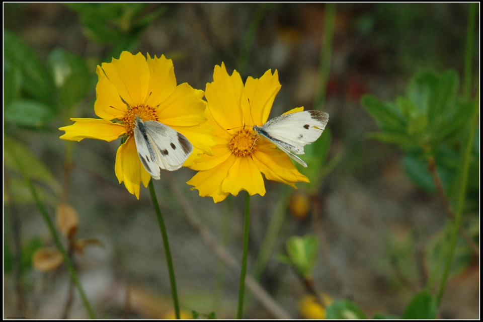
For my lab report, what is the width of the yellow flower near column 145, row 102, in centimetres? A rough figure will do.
5 centimetres
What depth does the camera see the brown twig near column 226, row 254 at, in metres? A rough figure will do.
0.30 metres
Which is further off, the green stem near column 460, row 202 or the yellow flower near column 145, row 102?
The green stem
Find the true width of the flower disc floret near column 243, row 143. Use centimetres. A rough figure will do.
1 centimetre
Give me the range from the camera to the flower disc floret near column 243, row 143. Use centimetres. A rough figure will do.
21 centimetres
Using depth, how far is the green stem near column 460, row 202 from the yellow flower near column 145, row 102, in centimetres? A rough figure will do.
14 centimetres
